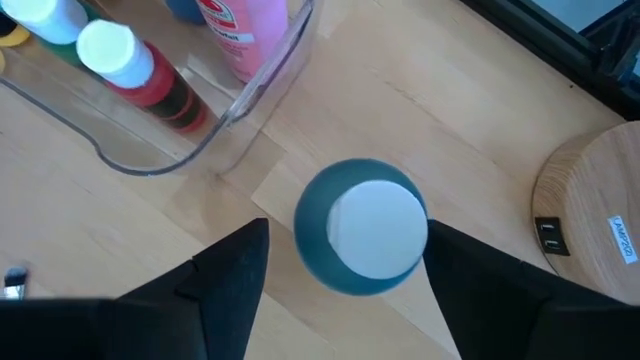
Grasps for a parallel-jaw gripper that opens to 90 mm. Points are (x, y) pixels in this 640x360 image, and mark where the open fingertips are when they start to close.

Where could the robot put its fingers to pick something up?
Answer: [[107, 111], [176, 40]]

